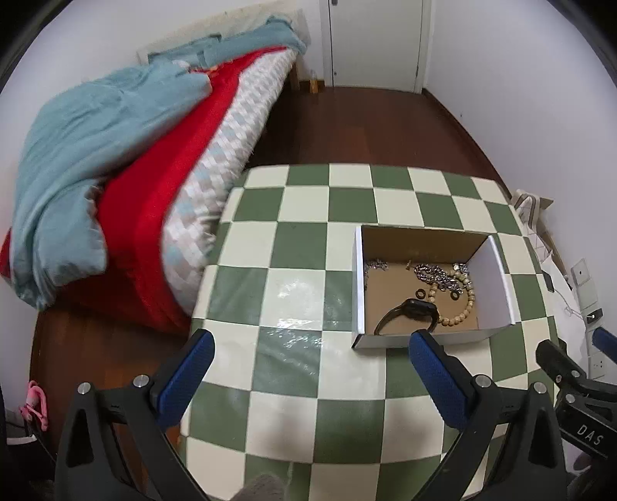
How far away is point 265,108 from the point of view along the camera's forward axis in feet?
2.169

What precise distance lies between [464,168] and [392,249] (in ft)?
4.094

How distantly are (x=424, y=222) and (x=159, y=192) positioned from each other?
17.95 inches

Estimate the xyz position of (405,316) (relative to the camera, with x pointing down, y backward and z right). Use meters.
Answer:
(0.067, -0.267, 0.115)

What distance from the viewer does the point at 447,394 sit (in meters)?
0.069

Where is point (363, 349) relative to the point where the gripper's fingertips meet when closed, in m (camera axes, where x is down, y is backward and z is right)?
(0.066, -0.123, 0.061)

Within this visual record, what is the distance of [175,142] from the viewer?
0.449 meters

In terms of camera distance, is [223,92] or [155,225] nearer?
[155,225]

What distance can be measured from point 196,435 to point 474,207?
1.832 ft

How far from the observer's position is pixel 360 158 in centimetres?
112.4

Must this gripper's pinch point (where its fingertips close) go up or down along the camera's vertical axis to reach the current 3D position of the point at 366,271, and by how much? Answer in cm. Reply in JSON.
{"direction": "up", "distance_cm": 2.2}

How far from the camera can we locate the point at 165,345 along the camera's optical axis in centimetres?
69.0

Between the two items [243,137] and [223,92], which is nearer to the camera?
[243,137]

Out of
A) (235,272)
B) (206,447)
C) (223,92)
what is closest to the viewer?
(206,447)

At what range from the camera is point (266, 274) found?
0.311 m

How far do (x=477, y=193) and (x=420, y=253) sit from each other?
24.1 cm

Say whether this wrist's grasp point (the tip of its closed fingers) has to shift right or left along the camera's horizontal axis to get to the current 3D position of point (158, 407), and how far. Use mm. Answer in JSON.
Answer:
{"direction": "left", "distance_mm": 52}

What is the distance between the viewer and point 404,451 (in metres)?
0.185

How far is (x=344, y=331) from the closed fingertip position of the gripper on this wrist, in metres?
0.149

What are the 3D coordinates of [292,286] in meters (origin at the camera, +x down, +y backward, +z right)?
(0.032, -0.300, -0.023)

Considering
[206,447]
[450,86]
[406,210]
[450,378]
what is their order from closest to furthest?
[450,378]
[206,447]
[406,210]
[450,86]

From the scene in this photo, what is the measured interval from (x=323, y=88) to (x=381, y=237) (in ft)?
7.032

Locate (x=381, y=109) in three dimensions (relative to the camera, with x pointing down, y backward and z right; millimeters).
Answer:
(-1144, -1456, 531)

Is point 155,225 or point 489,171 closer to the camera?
point 155,225

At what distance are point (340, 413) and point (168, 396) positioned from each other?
21.1 cm

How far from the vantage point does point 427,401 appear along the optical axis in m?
0.213

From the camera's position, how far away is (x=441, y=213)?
0.346m
